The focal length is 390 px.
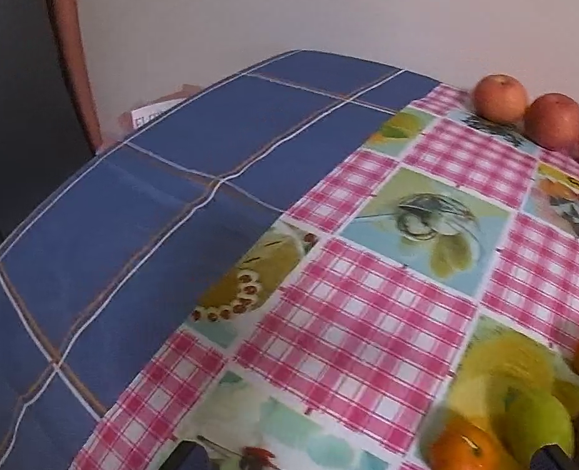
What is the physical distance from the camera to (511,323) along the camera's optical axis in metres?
0.229

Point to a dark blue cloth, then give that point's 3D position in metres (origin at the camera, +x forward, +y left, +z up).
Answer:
(122,242), at (0.321, 0.148, 0.000)

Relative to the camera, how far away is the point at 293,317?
24.8cm

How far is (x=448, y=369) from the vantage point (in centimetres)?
21.0

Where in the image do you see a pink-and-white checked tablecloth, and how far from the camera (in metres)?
[410, 330], 0.233 metres

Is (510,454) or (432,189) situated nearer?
(510,454)

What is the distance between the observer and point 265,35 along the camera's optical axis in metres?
0.683

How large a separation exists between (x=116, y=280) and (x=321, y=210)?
177 millimetres

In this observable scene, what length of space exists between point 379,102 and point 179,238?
1.005ft

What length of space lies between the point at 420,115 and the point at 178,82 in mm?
712

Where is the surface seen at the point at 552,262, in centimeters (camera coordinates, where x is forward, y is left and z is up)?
(26.5, -21.5, -1.2)

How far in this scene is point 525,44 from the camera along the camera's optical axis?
16.48 inches

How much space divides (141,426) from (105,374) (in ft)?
0.167

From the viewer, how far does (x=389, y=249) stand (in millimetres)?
285

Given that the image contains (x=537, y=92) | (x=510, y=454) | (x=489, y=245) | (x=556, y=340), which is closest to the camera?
(x=510, y=454)

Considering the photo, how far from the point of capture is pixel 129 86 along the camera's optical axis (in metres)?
1.066

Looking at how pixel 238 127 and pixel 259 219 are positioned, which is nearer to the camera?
pixel 259 219

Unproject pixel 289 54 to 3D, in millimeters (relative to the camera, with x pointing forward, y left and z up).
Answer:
(632, 14, 323)

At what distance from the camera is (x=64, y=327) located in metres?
0.264
